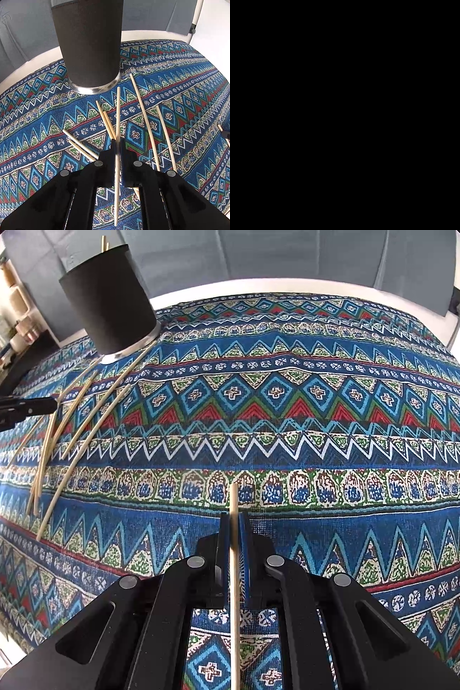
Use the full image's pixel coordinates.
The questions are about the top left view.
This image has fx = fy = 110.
When the dark cup near (x=89, y=44) and the patterned tablecloth near (x=29, y=124) are compared by camera distance, the farther is the patterned tablecloth.
The 3D distance between the point at (x=180, y=149) and the point at (x=43, y=59) comes to 479 millimeters.
The point at (x=143, y=174) is at a depth of 65 millimeters.
From the viewpoint of this photo, the point at (x=43, y=59) is 298 millimeters away.
From the lens, the point at (x=185, y=128) is about 169 millimeters away.
